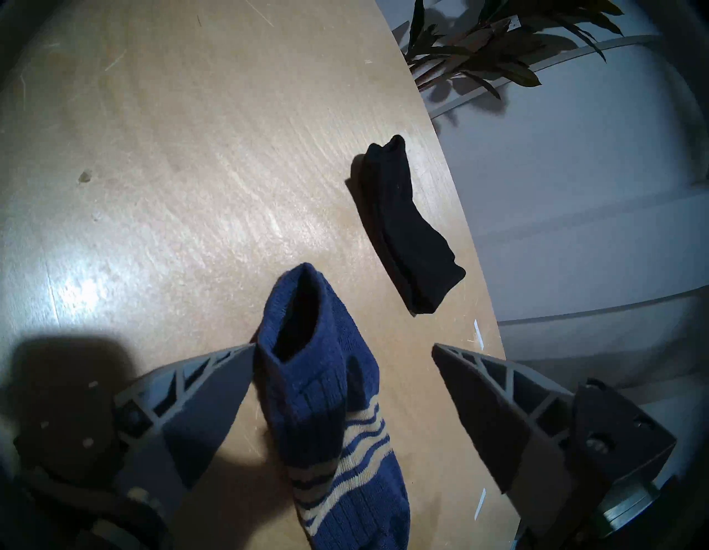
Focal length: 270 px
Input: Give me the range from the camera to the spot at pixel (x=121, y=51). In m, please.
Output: Approx. 0.088 m.
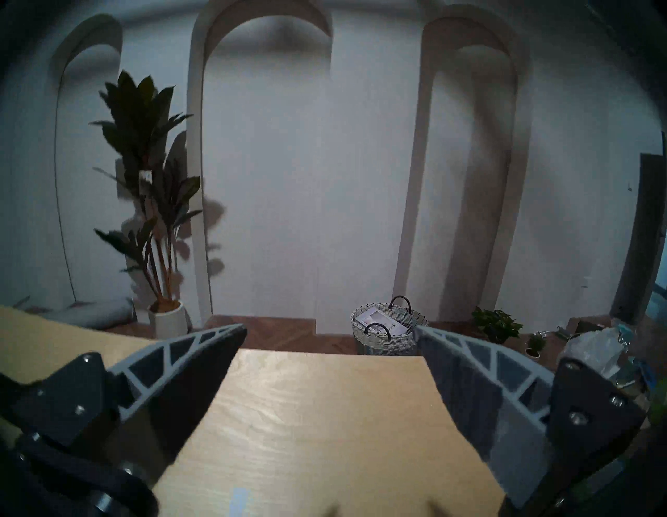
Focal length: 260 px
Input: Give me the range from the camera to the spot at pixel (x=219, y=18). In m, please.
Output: Approx. 1.291 m.
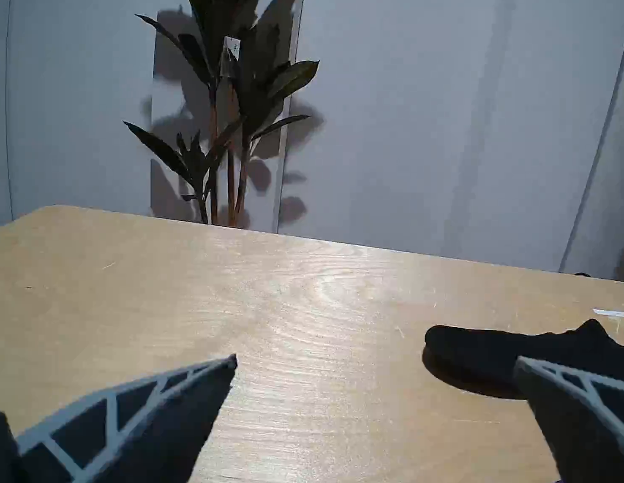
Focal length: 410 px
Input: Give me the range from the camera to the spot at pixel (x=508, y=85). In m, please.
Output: Approx. 1.471 m.
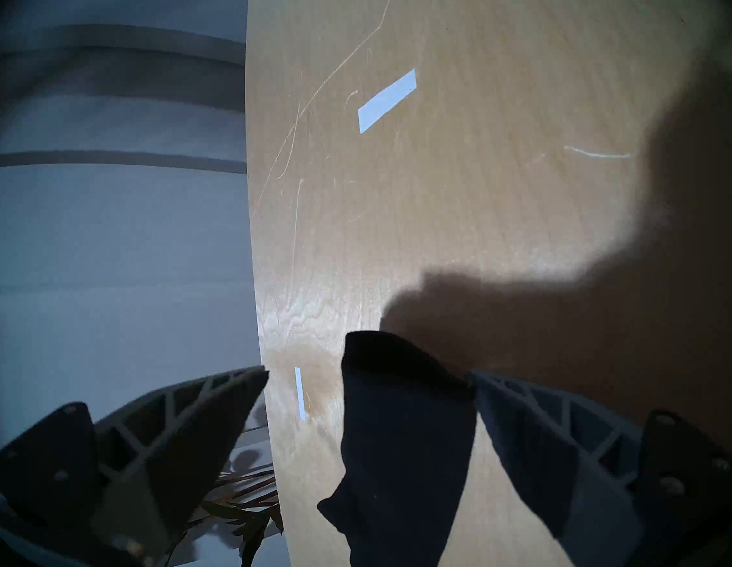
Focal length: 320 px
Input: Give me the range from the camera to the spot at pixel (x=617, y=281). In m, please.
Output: Approx. 0.078 m.
